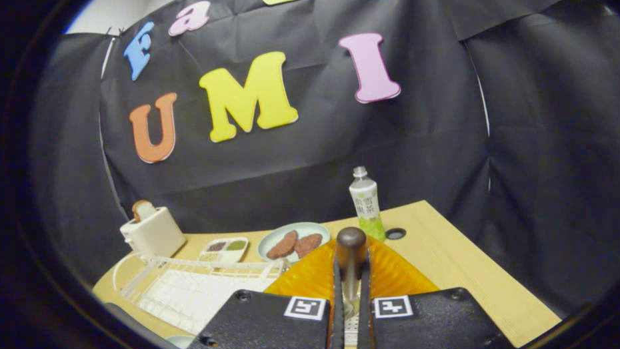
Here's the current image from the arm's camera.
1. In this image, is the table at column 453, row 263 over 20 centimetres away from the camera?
Yes
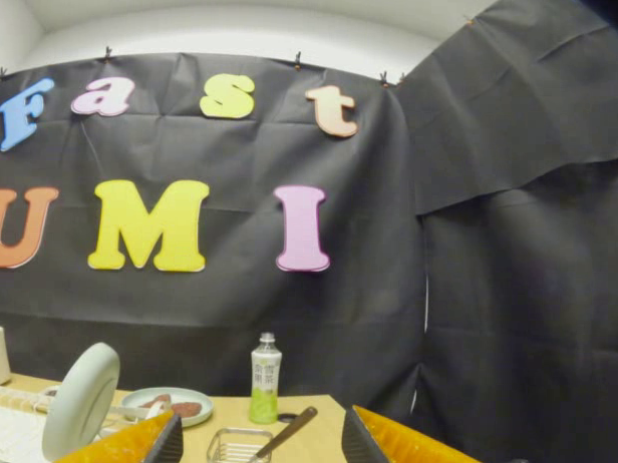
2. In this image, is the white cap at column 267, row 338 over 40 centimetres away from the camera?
Yes
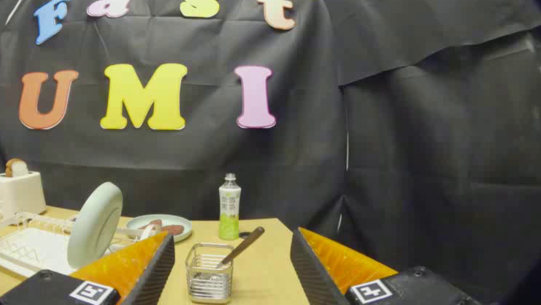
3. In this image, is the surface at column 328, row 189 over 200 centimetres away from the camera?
No
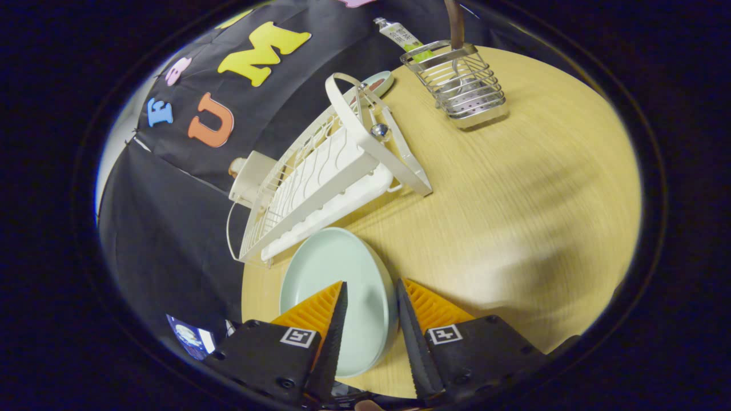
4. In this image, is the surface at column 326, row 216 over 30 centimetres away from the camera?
No
